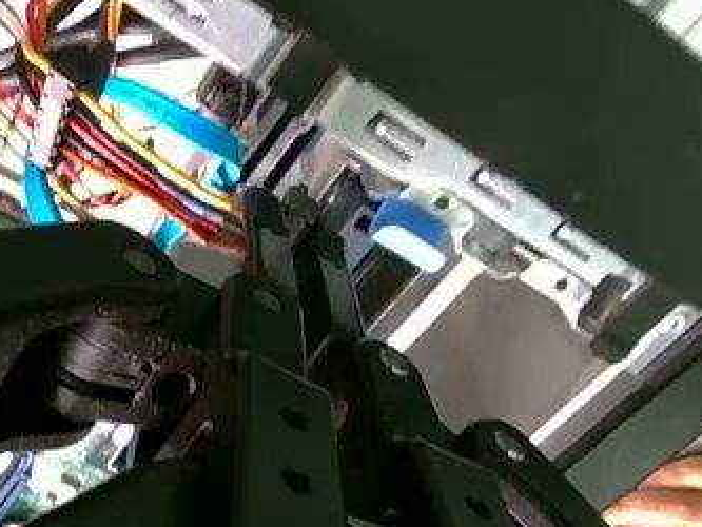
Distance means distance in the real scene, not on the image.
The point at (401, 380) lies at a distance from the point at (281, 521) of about 5.6 centimetres.
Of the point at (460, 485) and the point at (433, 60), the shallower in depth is the point at (460, 485).
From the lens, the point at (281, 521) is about 7.6 centimetres away.
